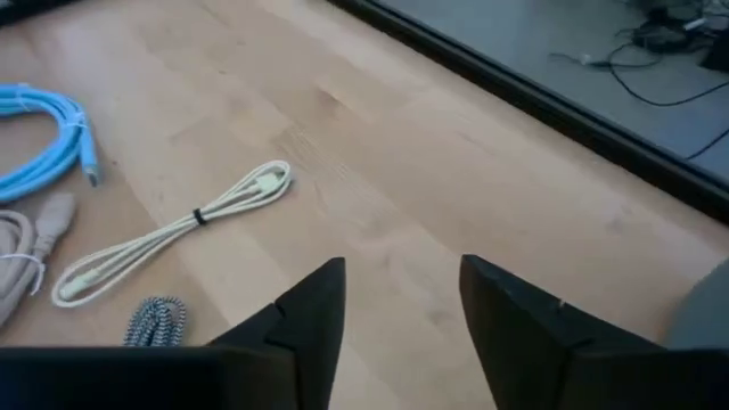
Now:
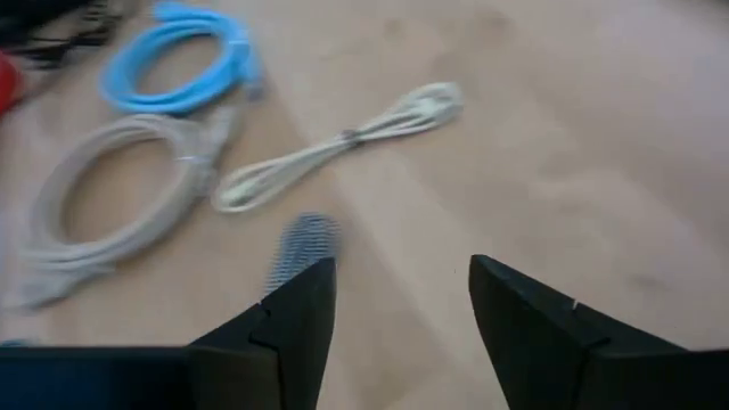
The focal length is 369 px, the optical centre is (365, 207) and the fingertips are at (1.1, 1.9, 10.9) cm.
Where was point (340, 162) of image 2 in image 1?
[185, 242]
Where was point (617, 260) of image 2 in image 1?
[423, 304]
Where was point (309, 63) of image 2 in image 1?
[155, 143]
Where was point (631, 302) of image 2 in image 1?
[433, 337]
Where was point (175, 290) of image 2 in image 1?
out of view
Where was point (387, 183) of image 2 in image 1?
[233, 258]
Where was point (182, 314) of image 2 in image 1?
out of view
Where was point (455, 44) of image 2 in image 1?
[291, 121]
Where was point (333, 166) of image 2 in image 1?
[178, 247]
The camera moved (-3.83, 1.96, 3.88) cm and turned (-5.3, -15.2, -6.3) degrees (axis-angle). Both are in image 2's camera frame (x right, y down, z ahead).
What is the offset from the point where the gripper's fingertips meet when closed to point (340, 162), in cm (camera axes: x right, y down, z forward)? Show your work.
Same point in image 1: (185, 242)
Lens distortion: small
Corrected for the turn = (185, 242) rotated by (5.3, 15.2, 6.3) degrees = (294, 193)
Parallax in x = 294 - 340 = -46 px
Pixels from centre = 294 - 365 = -71 px
Depth = (focal length * move right - pixels from centre * move ahead) / parallax = (369 * (-3.83) - (-71) * 3.88) / (-46) = (-1413.27 - (-275.48)) / (-46) = -1137.79 / (-46) = 24.7 cm
Right of the camera = (x - centre x) * depth / focal length = (340 - 365) * 24.7 / 369 = -1.7 cm
Down from the camera = (y - centre y) * depth / focal length = (162 - 207) * 24.7 / 369 = -3.0 cm
Offset = (right, down, depth) - fingertips = (-1.7, -3.0, 24.7) - (1.1, 1.9, 10.9) = (-2.8, -4.9, 13.8) cm
If I closed now, would that point be between the fingertips? no
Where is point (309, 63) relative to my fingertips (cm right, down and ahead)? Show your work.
Same point in image 1: (155, 143)
Lens distortion: small
Corrected for the turn = (155, 143) rotated by (5.3, 15.2, 6.3) degrees = (276, 100)
Parallax in y = 100 - 63 = 37 px
Pixels from centre = 100 - 207 = -107 px
Depth = (focal length * move down - pixels from centre * move ahead) / parallax = (369 * 1.96 - (-107) * 3.88) / 37 = (723.24 - (-415.16)) / 37 = 1138.4 / 37 = 30.8 cm
Right of the camera = (x - centre x) * depth / focal length = (309 - 365) * 30.8 / 369 = -4.7 cm
Down from the camera = (y - centre y) * depth / focal length = (63 - 207) * 30.8 / 369 = -12.0 cm
Offset = (right, down, depth) - fingertips = (-4.7, -12.0, 30.8) - (1.1, 1.9, 10.9) = (-5.8, -13.9, 19.9) cm
If I closed now, would that point be between the fingertips? no
